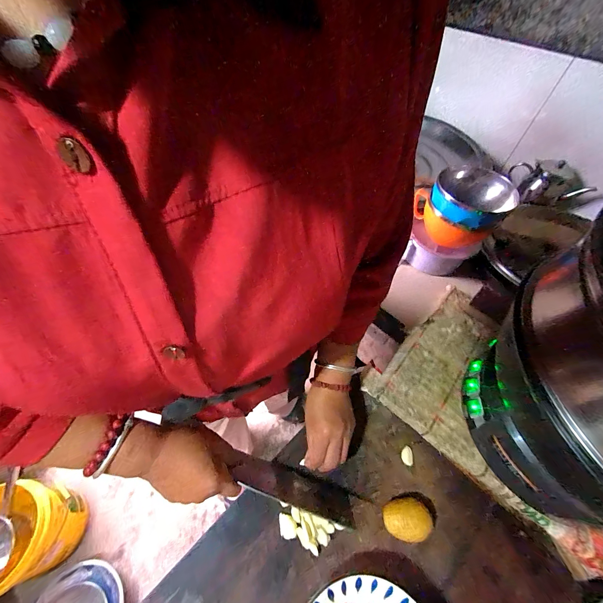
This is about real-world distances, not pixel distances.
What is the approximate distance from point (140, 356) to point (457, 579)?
0.505 m

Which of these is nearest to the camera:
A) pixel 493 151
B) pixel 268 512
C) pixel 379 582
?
pixel 379 582

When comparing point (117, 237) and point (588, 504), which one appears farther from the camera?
point (588, 504)

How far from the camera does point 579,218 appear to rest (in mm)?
679

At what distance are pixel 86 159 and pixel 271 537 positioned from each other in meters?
0.480

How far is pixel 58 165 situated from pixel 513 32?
1.010 metres

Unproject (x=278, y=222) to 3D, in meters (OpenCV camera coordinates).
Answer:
(-0.013, -0.045, 0.155)

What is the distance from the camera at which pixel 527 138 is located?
73.5cm

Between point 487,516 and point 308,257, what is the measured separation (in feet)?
1.623

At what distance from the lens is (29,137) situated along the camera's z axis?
105 millimetres

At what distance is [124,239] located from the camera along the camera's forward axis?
129 mm

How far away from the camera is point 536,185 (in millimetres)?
716

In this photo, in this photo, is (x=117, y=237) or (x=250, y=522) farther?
(x=250, y=522)

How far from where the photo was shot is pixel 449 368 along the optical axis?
0.483 metres

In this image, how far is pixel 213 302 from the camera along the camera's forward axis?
0.539 ft

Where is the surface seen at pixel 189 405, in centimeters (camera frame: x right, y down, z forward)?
(-13.1, 12.2, 32.0)

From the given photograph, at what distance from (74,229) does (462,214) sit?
0.555 metres

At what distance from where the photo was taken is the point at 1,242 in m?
0.117

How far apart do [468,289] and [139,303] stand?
627 mm

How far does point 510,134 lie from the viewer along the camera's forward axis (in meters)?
0.775

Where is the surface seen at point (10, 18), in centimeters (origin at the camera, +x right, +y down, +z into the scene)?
(-10.1, -9.9, 9.5)

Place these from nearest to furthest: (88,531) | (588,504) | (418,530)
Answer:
(588,504)
(418,530)
(88,531)

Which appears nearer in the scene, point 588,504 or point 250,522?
point 588,504
